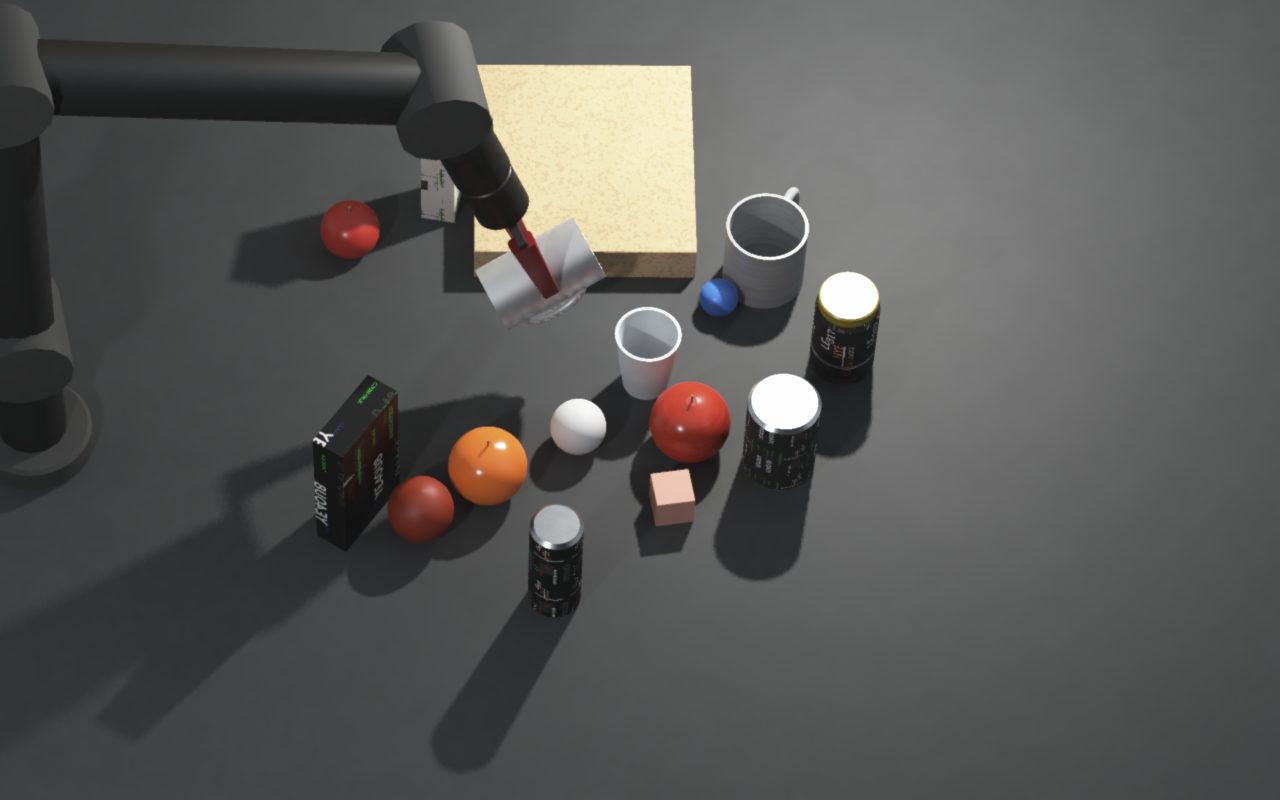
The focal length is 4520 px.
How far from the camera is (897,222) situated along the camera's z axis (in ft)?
15.704

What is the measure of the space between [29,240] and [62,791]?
540mm

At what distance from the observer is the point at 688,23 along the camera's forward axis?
4.930 meters

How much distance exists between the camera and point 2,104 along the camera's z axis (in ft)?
13.311

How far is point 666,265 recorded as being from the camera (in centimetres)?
471.7

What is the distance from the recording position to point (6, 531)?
178.35 inches

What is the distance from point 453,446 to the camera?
4.606m

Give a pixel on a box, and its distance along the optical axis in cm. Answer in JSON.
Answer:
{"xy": [356, 462], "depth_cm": 442.9}

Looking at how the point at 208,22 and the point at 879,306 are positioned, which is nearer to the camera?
the point at 879,306

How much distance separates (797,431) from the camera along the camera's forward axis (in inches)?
177.24

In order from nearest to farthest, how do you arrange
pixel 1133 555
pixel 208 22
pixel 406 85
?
pixel 406 85
pixel 1133 555
pixel 208 22

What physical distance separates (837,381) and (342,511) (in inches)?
21.51

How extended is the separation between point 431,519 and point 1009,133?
0.816 meters

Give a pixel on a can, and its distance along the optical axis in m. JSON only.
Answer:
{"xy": [781, 431], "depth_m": 4.500}

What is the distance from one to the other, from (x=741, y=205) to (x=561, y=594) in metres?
0.493

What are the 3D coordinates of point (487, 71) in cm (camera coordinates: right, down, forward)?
(-16.3, -35.1, 482.5)

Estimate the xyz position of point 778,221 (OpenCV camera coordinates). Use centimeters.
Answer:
(14.5, -18.7, 472.4)

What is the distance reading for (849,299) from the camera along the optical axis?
458.2 cm

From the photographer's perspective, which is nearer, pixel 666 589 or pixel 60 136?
pixel 666 589
